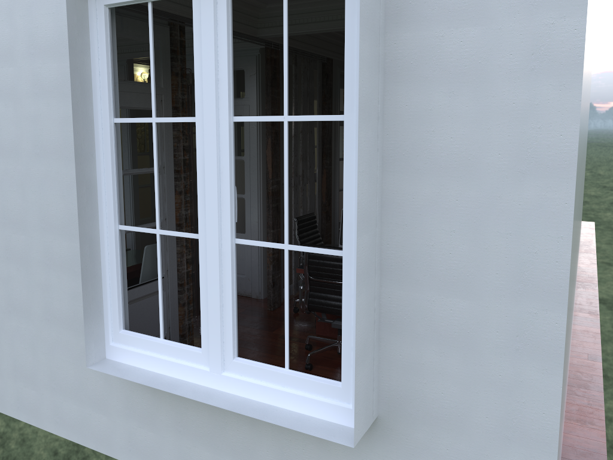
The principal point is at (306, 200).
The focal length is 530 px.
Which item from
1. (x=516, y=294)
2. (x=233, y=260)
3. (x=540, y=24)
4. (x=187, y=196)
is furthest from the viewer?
(x=187, y=196)

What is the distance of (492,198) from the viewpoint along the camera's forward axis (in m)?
1.96

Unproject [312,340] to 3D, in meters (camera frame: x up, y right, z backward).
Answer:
(-1.28, 0.06, -4.85)

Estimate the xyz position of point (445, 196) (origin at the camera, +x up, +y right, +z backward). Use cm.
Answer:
(1, 53, -204)

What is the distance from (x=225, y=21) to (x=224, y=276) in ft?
3.69

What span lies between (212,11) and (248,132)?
358 cm

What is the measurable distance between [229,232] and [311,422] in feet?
2.90

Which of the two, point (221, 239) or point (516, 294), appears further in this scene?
point (221, 239)

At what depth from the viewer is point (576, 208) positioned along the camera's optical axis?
228 cm

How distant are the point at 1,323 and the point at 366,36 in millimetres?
3090

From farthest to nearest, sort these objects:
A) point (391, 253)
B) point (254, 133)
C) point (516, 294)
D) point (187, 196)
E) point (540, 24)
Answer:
point (254, 133)
point (187, 196)
point (391, 253)
point (516, 294)
point (540, 24)

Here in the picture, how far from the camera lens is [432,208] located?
207 centimetres

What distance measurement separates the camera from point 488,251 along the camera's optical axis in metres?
1.98

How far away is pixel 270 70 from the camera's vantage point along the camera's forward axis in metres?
5.32

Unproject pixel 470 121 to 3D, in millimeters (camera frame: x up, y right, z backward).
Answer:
(290, 608, -1961)

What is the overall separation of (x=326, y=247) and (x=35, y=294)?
78.9 inches

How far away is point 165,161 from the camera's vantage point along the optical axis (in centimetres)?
422

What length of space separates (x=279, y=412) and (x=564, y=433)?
6.95ft

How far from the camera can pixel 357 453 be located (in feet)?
7.71

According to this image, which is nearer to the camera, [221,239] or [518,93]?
[518,93]

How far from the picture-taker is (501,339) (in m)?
2.00

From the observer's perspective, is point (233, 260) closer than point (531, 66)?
No

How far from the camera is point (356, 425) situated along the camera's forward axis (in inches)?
81.1
